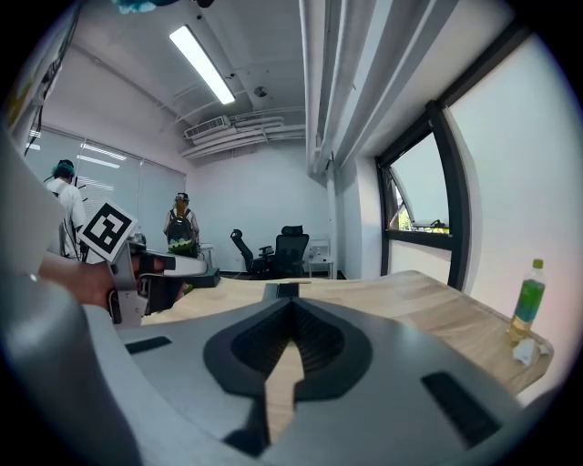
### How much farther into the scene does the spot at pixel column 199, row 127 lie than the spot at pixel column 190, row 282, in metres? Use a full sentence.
Behind the spot at pixel column 190, row 282, at a greater camera distance, sits the spot at pixel column 199, row 127, by 1.26 m.

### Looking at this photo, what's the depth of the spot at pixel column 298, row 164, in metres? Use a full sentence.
From the viewpoint of this photo, the spot at pixel column 298, row 164 is 2.48 m away.

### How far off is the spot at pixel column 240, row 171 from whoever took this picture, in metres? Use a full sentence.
The distance between the lens and the spot at pixel column 240, row 171 is 2.61 m.

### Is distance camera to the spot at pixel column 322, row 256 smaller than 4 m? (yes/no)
yes

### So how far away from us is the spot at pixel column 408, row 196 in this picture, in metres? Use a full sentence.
Relative to the camera, the spot at pixel column 408, row 196 sits at a depth of 1.16 m.

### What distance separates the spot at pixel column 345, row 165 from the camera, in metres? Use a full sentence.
From the lens, the spot at pixel column 345, row 165 is about 1.75 m away.

